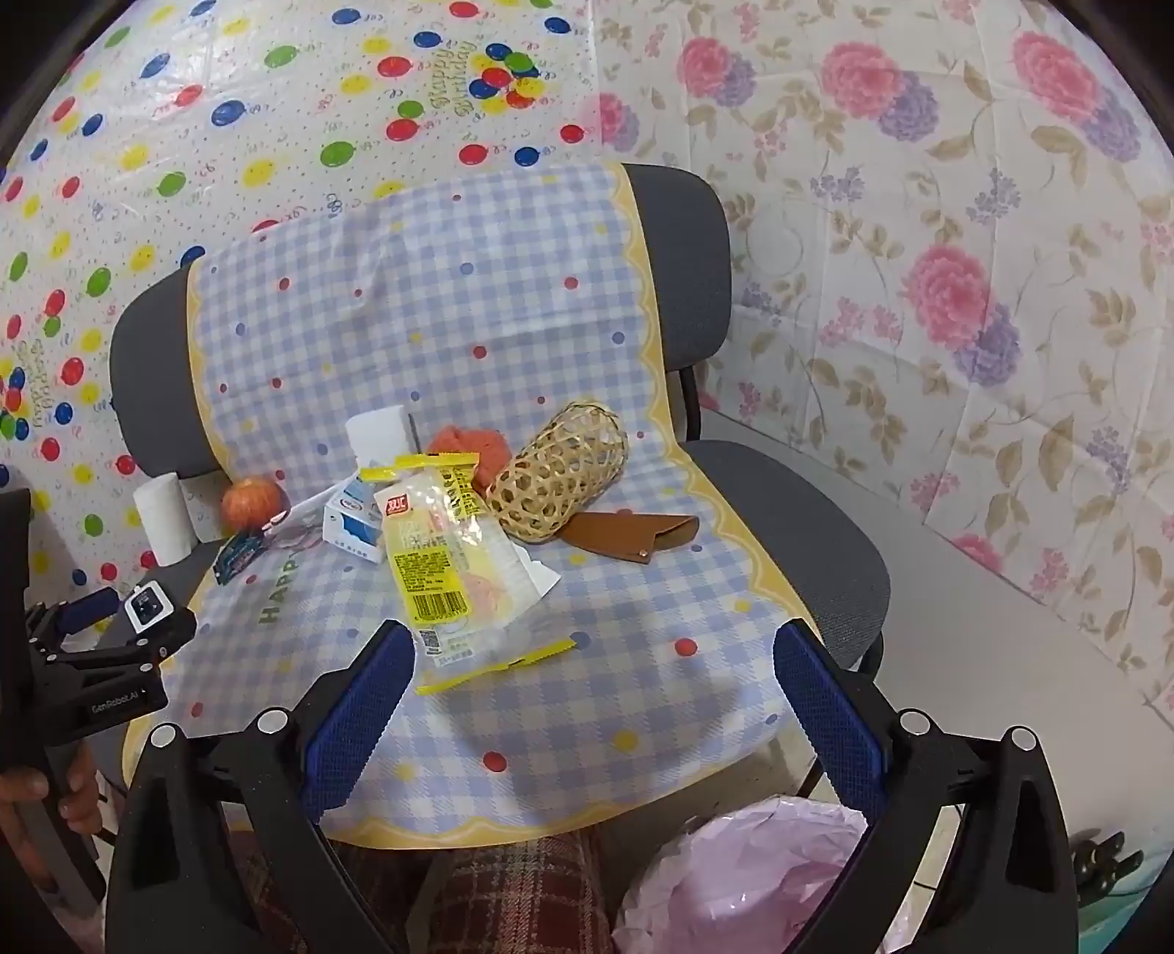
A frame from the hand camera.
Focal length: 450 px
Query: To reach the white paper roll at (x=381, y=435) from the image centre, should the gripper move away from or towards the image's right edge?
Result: away from
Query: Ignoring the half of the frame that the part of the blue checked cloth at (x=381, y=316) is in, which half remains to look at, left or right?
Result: right
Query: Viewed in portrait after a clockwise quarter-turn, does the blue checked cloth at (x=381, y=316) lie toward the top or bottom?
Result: top
